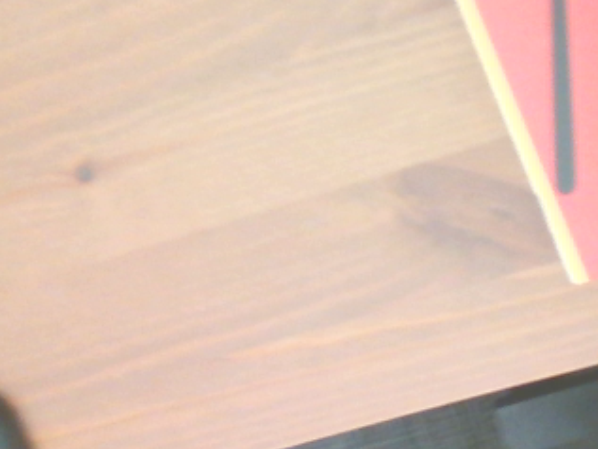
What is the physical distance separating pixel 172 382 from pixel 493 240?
0.117m

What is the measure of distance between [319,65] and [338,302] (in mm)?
79

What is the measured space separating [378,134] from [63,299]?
118mm

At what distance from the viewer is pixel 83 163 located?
0.363 m

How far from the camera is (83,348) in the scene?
0.389 metres

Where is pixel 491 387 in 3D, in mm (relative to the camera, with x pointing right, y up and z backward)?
(63, -53, -377)

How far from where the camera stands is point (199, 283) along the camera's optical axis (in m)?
0.375

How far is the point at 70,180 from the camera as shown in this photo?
366 millimetres

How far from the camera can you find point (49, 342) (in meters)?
0.389

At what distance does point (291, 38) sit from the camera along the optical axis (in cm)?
33.9

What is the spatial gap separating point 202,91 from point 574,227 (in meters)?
0.121

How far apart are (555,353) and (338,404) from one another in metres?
0.074

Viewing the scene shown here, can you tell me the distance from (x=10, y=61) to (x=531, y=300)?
0.584 feet

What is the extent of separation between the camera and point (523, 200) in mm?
350

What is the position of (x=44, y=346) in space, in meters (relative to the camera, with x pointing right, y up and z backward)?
(-0.083, -0.039, -0.390)

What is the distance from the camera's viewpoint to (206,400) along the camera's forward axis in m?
0.392

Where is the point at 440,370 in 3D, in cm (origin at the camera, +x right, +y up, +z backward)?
(4.6, -4.8, -37.8)

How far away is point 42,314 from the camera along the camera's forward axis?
386mm
